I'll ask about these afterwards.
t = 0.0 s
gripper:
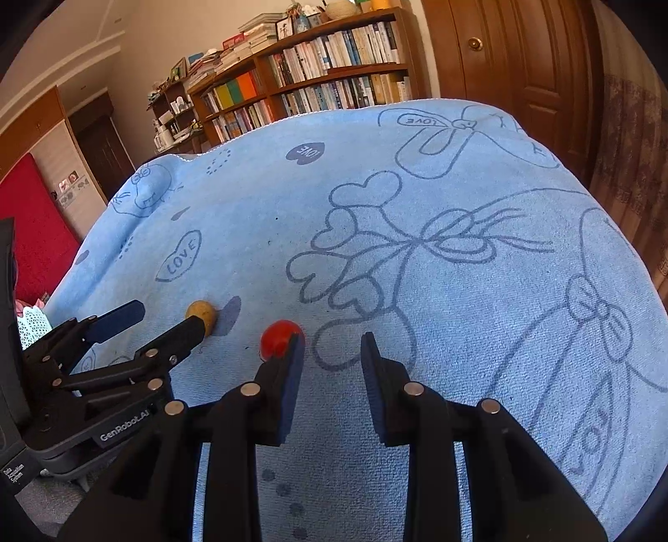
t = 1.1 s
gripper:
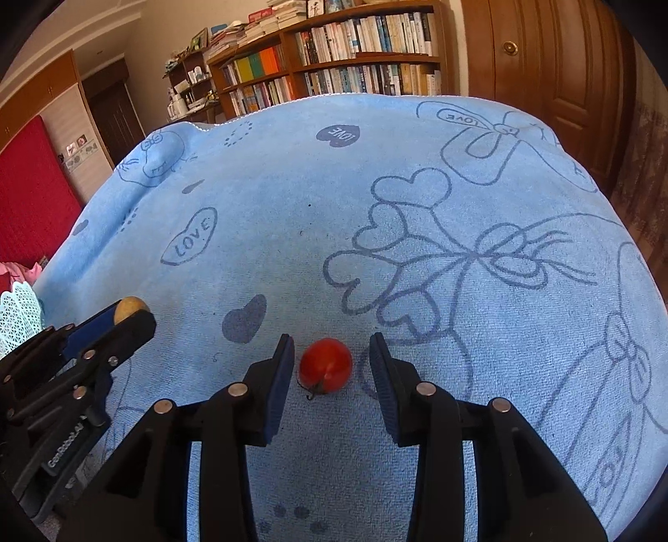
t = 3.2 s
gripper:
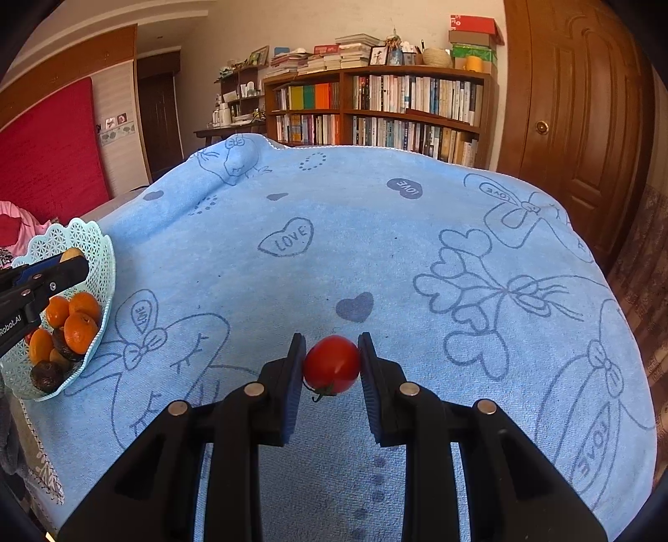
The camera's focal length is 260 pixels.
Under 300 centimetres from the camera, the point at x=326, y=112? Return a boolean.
true
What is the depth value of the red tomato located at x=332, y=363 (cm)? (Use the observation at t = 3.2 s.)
10.4 centimetres
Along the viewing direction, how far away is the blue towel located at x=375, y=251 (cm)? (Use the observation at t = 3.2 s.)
27.8 centimetres
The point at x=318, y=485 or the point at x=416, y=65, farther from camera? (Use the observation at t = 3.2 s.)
the point at x=416, y=65
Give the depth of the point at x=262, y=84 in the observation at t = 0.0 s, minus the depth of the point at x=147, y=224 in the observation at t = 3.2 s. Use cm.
81.9 centimetres
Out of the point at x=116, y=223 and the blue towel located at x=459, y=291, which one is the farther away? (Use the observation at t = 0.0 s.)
the point at x=116, y=223
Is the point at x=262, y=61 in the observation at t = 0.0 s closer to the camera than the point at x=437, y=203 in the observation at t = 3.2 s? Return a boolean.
false
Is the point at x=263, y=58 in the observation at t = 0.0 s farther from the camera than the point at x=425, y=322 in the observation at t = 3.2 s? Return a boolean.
true
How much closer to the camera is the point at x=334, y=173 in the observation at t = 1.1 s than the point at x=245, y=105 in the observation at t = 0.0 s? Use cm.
110.6 centimetres
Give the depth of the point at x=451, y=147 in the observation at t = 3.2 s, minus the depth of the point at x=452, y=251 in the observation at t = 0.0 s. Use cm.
84.9 centimetres
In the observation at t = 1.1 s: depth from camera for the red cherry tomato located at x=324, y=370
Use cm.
11.2 centimetres
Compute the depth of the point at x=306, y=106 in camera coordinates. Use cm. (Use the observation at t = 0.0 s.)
117.4 centimetres
